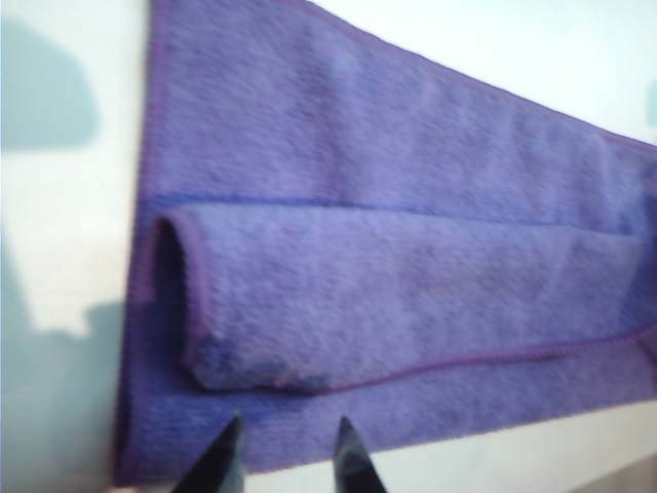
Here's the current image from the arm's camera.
* **fingertip-to-cloth @ (380, 240) distance (millimeters):** 76
